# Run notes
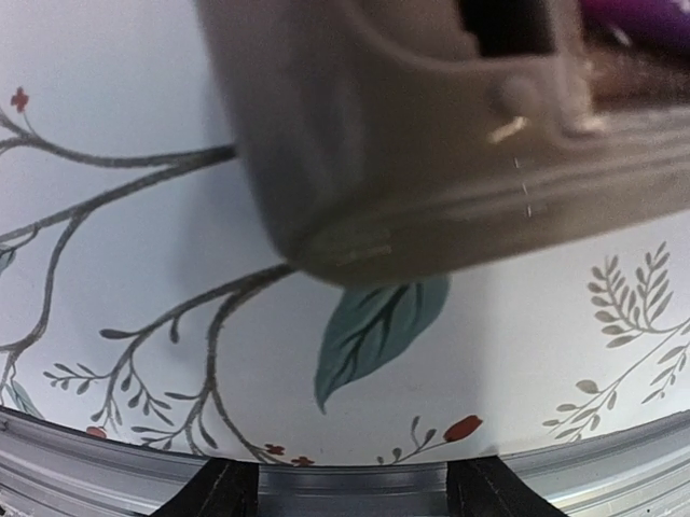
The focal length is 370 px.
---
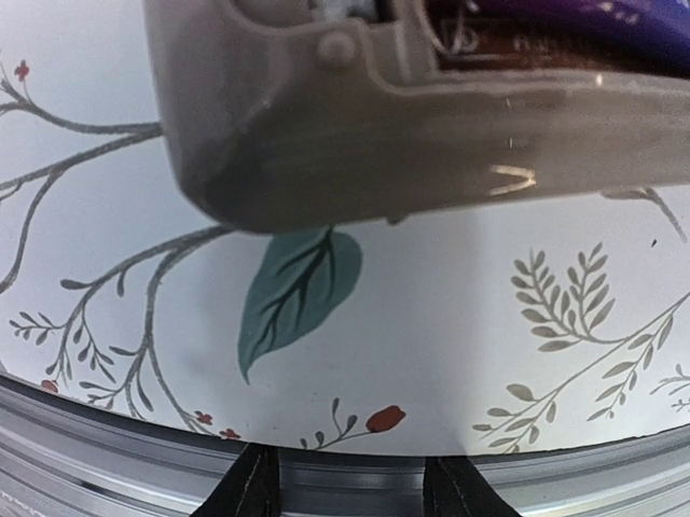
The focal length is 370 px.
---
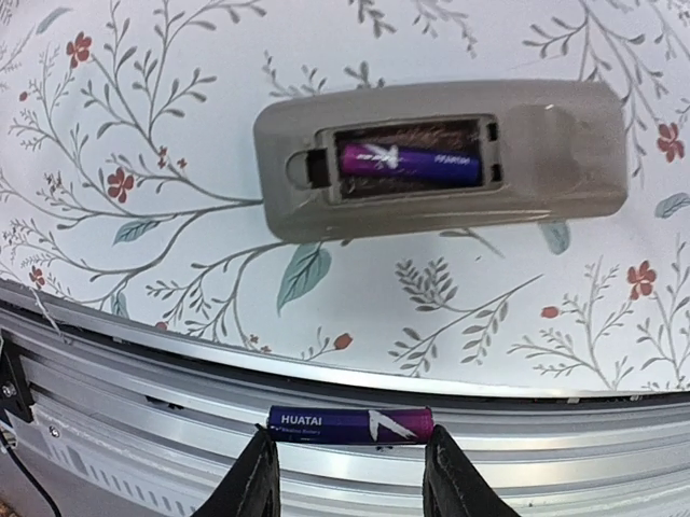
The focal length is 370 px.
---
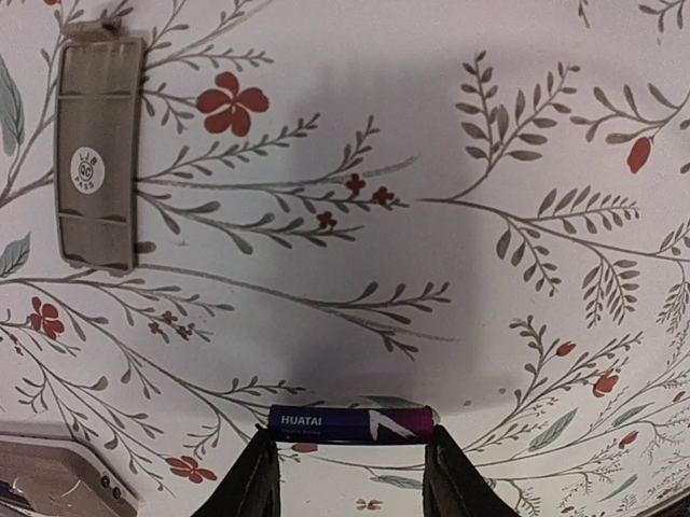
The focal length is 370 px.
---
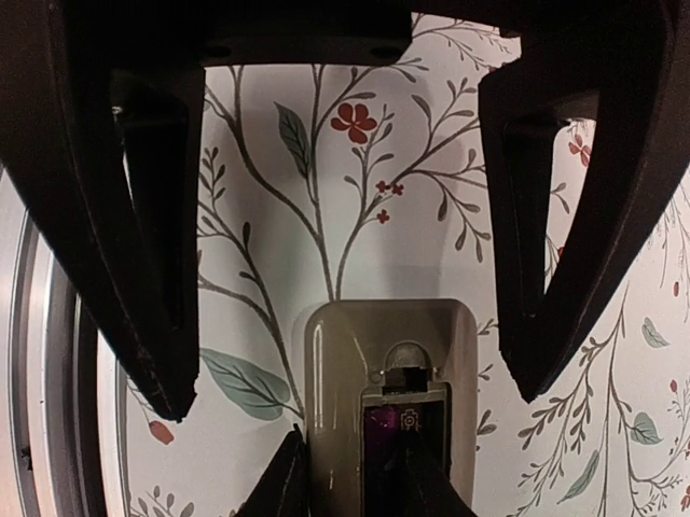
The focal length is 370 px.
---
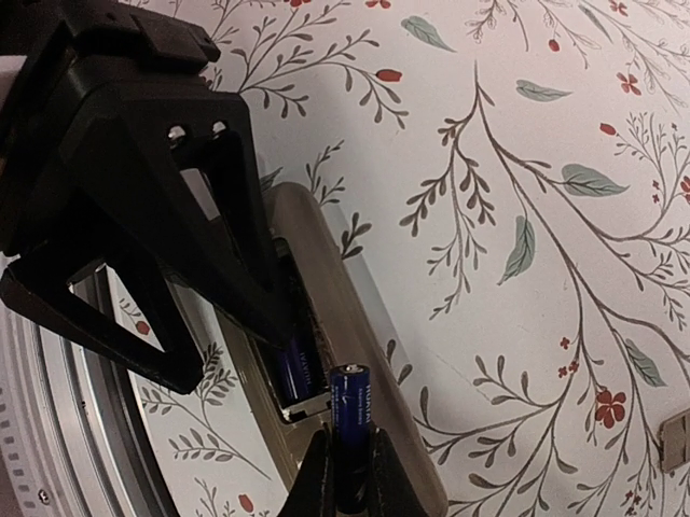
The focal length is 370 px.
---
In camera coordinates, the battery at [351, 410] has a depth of 8.4 centimeters.
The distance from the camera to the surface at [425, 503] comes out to 9.9 centimeters.
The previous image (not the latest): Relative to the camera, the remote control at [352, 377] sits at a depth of 8.5 centimeters.
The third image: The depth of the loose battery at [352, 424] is 8.8 centimeters.
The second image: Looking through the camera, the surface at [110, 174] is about 5.1 centimeters away.
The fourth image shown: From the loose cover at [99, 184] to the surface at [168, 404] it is 6.8 centimeters.
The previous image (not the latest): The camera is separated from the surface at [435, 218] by 12.0 centimeters.
